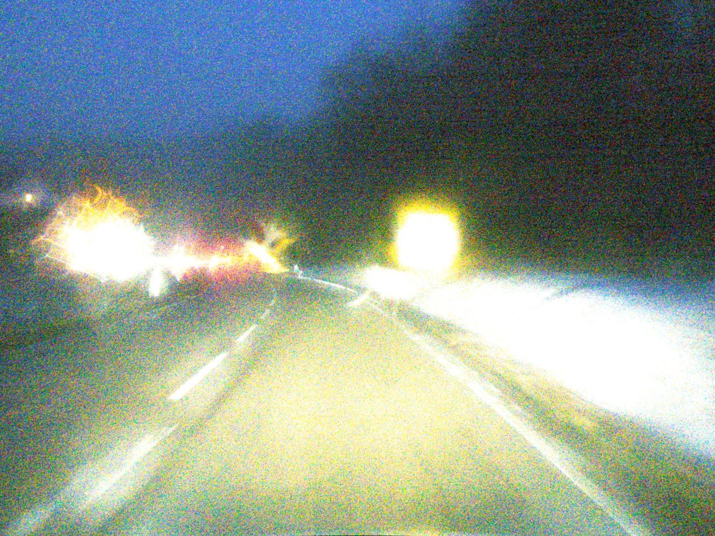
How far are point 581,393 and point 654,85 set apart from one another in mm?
8999

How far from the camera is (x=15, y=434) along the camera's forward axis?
20.9ft

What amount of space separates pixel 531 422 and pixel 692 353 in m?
2.35

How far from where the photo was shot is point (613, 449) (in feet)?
18.6

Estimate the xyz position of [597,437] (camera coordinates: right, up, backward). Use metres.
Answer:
(1.98, -1.34, -5.98)

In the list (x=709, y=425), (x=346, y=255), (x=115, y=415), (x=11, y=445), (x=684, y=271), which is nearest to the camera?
(x=11, y=445)

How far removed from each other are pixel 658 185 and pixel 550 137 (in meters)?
6.91

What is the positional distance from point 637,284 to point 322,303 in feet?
50.3

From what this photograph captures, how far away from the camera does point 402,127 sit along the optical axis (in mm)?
26682

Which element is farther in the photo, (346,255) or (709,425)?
(346,255)

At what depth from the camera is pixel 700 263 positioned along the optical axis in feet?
47.2

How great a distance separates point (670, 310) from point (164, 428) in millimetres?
7000

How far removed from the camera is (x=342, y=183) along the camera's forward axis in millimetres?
27057

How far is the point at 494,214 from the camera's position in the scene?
26869mm

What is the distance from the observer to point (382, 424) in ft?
23.1

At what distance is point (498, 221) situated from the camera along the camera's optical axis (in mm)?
27217

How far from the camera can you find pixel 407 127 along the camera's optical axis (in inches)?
1049

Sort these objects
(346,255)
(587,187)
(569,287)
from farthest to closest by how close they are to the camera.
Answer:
(346,255)
(587,187)
(569,287)

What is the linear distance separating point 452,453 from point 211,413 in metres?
2.69

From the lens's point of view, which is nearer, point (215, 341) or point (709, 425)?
point (709, 425)

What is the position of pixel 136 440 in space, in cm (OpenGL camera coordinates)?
(-189, -140, -617)

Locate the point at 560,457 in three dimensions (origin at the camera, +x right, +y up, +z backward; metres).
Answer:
(1.70, -1.51, -6.06)

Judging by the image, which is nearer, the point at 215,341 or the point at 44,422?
the point at 44,422
